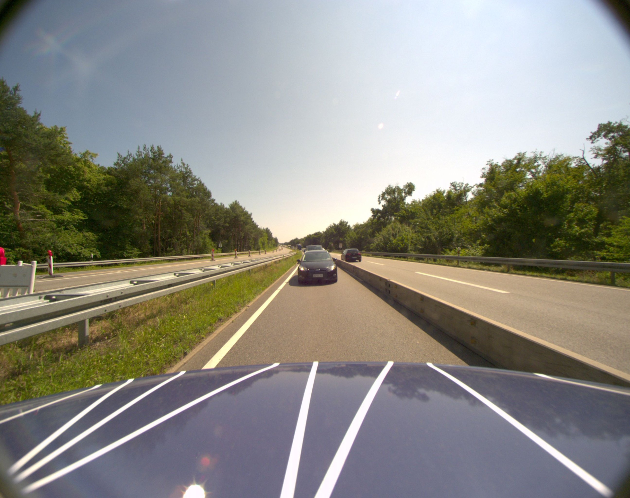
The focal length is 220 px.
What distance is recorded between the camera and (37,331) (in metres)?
2.27

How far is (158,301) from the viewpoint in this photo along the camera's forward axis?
404 cm

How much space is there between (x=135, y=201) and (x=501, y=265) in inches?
1497

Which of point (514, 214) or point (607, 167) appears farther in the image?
point (607, 167)

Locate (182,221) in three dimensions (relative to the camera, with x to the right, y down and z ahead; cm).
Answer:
(-2134, -478, 3526)

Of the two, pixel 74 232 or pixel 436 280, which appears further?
pixel 74 232

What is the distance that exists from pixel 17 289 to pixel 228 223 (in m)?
55.5

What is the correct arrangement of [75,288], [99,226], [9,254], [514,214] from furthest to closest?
[99,226] → [9,254] → [514,214] → [75,288]

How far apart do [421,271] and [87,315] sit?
14956 millimetres

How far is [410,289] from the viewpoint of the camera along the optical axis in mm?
8548

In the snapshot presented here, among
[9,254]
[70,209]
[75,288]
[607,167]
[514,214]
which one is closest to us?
[75,288]

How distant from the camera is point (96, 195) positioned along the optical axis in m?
28.1

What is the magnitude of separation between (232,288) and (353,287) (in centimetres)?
480

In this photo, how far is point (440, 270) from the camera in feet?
47.5

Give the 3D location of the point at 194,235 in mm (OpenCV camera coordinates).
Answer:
(-22593, -2892, 40988)

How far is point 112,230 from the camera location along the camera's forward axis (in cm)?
2804

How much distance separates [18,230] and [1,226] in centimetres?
130

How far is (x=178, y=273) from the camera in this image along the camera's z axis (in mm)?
13769

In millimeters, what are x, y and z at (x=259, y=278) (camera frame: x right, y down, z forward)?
(-2657, 1256, 10408)

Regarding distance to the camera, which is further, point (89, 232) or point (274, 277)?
point (89, 232)

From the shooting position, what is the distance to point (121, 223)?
2724 cm

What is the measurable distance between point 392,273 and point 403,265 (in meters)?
5.86

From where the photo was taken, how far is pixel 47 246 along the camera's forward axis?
2030 cm
